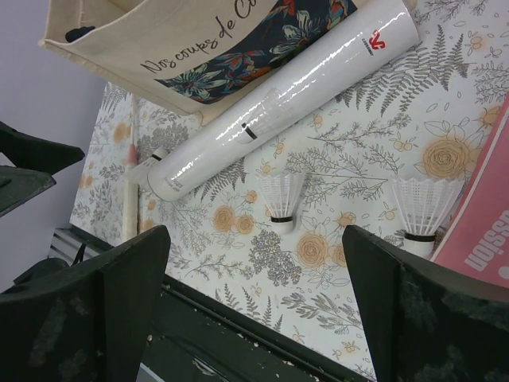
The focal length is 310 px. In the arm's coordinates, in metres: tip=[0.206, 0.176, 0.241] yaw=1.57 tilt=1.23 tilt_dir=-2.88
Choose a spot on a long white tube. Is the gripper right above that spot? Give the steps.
Long white tube: at (378, 32)
Where the gripper would land: (383, 258)
Gap right in the picture: about 0.039 m
Gap up in the picture: about 0.218 m
Picture right, in the arm's axes = (cos(yaw), sin(yaw)) = (cos(1.57), sin(1.57)) = (0.001, 1.000)
Picture up, in the arm's axes = (-sin(yaw), cos(yaw)) = (-1.000, 0.001)
Move = gap right * picture right + gap up * picture up = 0.039 * (0.001, 1.000) + 0.218 * (-1.000, 0.001) = (-0.218, 0.039) m
Target = tip + move = (0.206, 0.176) + (-0.218, 0.039) = (-0.012, 0.215) m
Distance to move = sqrt((-0.218)^2 + 0.039^2) = 0.221 m
Lined up (within 0.02 m)? 0.221 >= 0.02, so no
